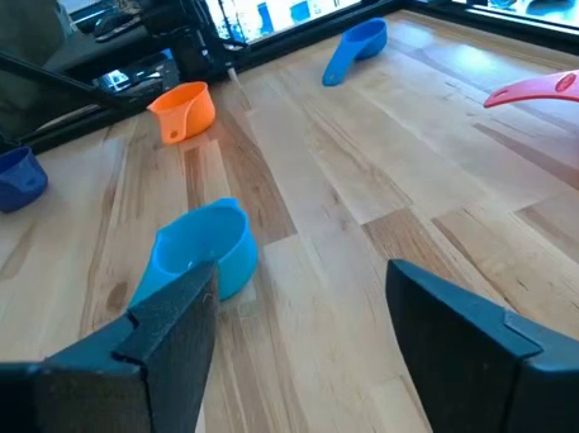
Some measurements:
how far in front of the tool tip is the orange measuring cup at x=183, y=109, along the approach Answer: The orange measuring cup at x=183, y=109: 41.0 centimeters.
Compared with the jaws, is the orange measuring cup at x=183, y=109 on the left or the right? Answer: Left!
